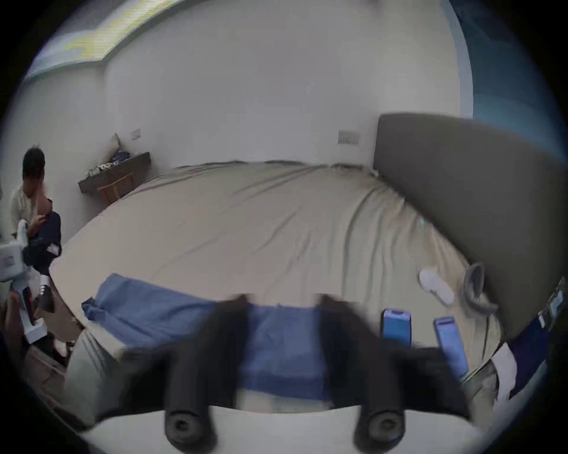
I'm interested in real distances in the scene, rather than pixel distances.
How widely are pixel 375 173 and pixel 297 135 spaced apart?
69.0cm

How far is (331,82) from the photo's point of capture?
0.948 metres

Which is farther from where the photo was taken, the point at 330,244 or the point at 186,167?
the point at 186,167

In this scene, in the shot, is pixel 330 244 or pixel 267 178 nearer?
pixel 330 244

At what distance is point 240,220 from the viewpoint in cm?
60.5

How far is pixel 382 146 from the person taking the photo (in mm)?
1062

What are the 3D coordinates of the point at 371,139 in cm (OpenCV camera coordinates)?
(73.7, -74.3, 117.7)

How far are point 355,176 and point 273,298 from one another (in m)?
1.074

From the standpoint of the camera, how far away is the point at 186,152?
1.351 metres

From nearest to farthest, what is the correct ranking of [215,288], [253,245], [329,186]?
[215,288], [253,245], [329,186]

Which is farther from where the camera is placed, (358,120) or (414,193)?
(358,120)

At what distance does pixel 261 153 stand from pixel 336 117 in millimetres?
693

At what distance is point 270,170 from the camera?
114.7 centimetres

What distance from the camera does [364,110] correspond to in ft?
3.421

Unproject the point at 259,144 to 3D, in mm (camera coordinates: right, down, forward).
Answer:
(-203, -698, 1302)

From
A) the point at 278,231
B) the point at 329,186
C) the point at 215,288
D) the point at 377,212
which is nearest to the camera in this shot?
the point at 215,288

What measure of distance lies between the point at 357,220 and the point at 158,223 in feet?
2.656

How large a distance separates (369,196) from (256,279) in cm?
71.8

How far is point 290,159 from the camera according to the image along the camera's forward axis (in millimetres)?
1362

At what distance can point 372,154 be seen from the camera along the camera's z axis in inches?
49.08

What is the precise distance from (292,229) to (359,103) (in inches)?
48.86

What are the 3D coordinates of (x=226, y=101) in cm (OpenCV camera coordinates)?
(-47.6, -104.8, 108.8)

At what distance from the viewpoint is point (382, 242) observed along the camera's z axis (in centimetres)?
49.9
